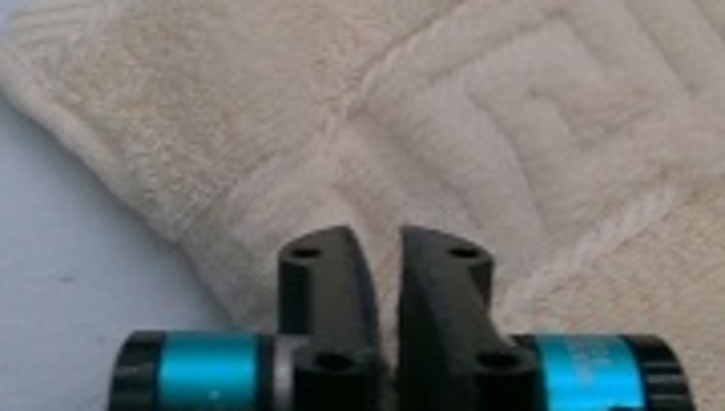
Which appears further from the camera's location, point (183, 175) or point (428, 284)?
point (183, 175)

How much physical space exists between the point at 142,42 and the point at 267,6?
0.02 m

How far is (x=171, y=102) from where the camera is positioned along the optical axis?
0.14 m

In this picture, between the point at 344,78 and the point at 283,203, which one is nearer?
the point at 283,203

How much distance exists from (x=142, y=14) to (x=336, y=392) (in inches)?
3.49

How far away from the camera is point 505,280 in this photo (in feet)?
0.39

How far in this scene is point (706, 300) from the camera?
4.98 inches

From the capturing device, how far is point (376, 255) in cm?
10.9

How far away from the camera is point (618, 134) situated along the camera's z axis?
5.52 inches

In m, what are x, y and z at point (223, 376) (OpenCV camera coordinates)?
(-0.013, 0.016, 0.081)

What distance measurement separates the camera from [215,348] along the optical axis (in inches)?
3.26

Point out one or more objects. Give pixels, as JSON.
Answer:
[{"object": "woven Greek-key band", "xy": [666, 38]}]

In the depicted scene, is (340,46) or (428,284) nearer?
(428,284)

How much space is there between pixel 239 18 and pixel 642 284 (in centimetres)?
7.4

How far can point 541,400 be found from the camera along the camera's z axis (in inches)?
3.15

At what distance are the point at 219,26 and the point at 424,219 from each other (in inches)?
1.89

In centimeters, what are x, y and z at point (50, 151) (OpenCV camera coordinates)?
(-4.9, -0.8, 13.3)

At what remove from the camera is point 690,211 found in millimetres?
134
